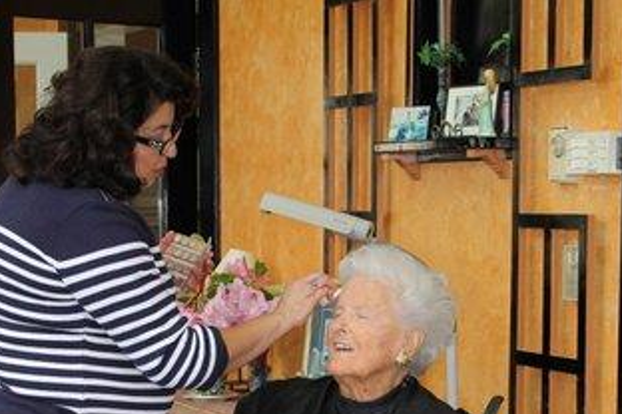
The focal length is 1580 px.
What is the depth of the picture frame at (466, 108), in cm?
406.6
